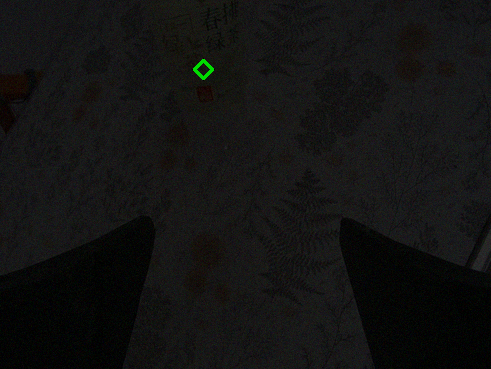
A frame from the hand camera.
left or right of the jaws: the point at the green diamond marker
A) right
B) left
B)

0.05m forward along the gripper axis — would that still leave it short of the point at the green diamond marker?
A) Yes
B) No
A)

